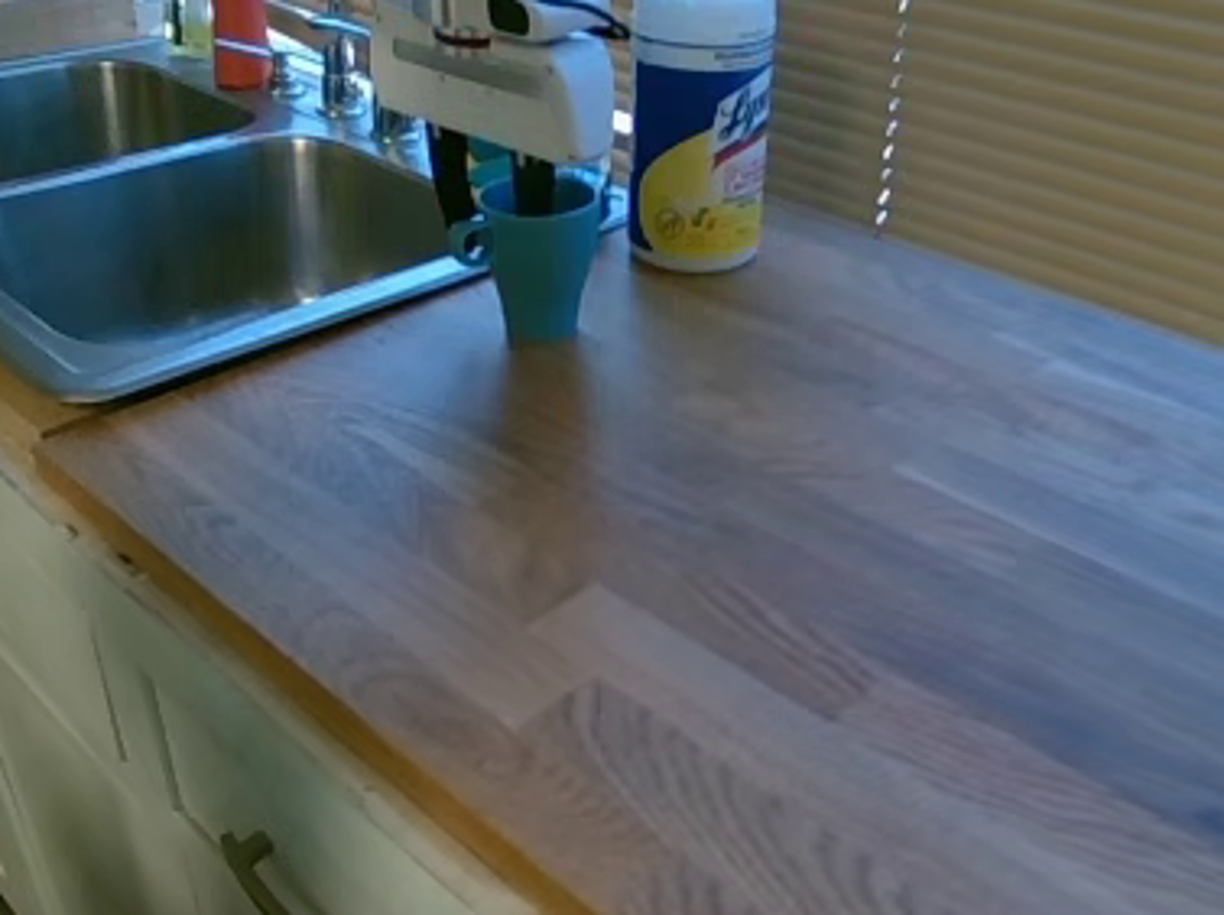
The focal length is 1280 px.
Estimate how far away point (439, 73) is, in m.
0.839
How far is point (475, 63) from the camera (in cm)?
81.5
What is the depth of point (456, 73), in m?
0.828
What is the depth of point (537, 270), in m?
0.877
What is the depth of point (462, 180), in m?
0.896
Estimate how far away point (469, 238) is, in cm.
92.2
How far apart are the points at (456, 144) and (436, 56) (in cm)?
6.3
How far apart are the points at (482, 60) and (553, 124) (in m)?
0.070
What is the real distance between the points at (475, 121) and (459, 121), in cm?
1.7
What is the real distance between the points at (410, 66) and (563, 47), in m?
0.146
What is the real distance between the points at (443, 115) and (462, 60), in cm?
4.5
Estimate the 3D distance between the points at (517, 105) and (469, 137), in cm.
9.4
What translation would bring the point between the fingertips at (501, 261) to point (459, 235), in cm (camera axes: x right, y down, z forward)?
-3.1, -2.0, 0.7
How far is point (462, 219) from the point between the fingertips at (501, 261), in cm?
4.2
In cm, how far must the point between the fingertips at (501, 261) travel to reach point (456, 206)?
5.0
